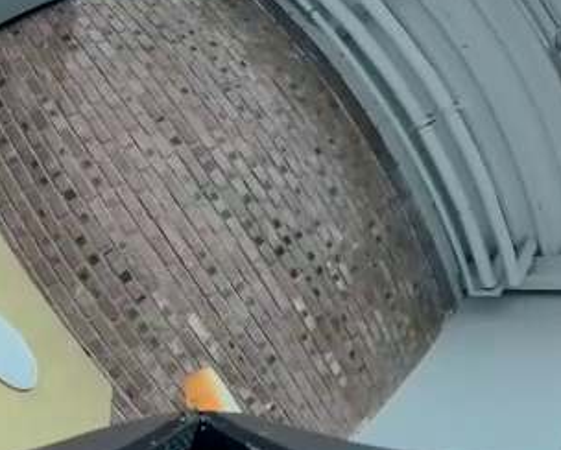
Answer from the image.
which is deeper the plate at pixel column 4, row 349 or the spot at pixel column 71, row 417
The spot at pixel column 71, row 417.
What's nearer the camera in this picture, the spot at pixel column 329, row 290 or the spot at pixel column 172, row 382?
The spot at pixel column 172, row 382.
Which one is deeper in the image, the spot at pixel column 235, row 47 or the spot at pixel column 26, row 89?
The spot at pixel column 235, row 47.
